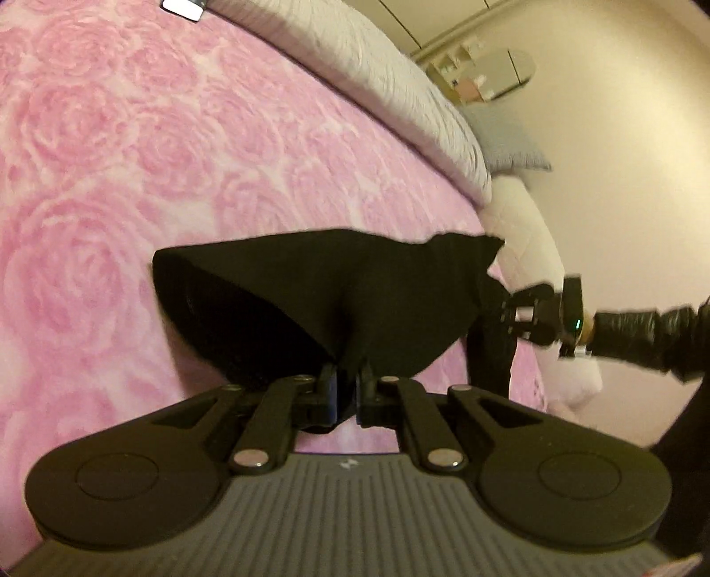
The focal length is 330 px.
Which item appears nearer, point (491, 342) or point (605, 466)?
point (605, 466)

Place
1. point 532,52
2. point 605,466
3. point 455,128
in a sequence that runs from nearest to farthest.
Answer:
point 605,466 < point 455,128 < point 532,52

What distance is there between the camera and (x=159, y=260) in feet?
0.640

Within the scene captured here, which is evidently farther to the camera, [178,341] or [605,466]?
[178,341]

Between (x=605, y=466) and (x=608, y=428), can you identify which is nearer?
(x=605, y=466)

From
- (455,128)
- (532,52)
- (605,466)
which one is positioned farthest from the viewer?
(532,52)

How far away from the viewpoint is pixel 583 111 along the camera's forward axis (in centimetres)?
122.2

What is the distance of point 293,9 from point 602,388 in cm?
165.9

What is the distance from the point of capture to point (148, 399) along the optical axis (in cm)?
16.5

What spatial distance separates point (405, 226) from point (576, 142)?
4.433 ft

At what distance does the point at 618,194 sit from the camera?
113.9 centimetres

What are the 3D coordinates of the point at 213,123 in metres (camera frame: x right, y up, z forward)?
(-0.149, 0.177, 0.309)

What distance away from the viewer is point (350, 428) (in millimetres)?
279

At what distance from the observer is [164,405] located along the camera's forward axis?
17.1cm

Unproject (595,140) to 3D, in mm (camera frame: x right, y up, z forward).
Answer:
(1198, 720, 1196)

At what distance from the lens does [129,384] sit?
15.9 cm

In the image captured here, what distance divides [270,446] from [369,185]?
0.532 meters

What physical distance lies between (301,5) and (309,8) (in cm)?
2.4

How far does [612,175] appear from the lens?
1.155 m

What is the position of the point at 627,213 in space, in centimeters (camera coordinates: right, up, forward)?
(126.8, 34.0, 111.6)

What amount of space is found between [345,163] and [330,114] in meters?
0.131

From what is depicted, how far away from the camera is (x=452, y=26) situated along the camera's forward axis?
1615 mm
